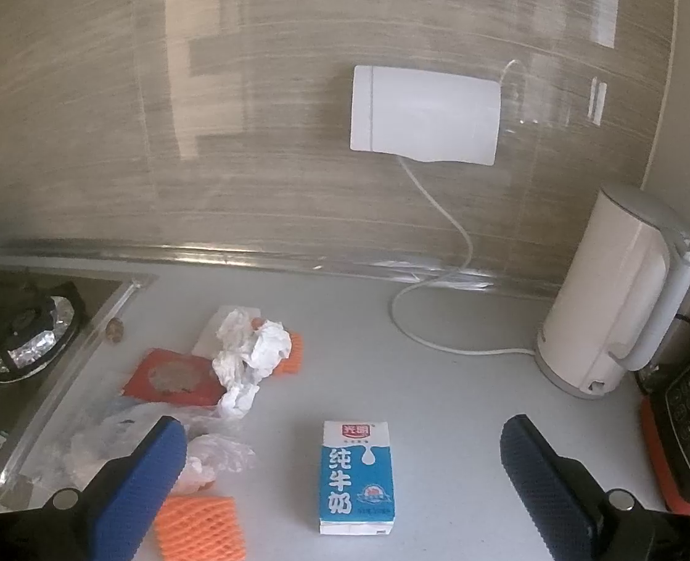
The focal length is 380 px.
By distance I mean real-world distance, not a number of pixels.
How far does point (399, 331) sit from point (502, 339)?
0.150m

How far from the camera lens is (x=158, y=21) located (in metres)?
0.409

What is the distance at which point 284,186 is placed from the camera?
0.552m

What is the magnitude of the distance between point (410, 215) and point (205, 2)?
1.430 feet

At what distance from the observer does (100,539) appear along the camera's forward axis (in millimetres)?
51

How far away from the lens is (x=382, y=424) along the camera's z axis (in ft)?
1.126

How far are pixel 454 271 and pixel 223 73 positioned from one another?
460mm

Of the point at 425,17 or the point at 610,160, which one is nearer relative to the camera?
the point at 425,17

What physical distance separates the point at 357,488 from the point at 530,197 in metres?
0.454

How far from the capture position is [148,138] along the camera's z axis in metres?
0.522

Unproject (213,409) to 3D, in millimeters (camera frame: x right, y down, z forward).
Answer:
(-144, 138, 378)

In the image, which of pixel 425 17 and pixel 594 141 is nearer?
pixel 425 17

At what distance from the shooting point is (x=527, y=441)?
8.6cm

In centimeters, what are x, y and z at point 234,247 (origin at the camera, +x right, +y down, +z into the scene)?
(-18.6, -5.7, 62.4)

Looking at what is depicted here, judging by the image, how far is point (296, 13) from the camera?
1.318ft

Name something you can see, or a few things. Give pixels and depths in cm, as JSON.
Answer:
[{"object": "kettle", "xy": [614, 295], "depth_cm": 34.2}, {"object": "milk carton", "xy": [356, 477], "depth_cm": 29.4}]

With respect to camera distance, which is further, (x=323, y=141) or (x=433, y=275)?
(x=433, y=275)

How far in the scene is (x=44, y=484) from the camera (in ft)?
0.912
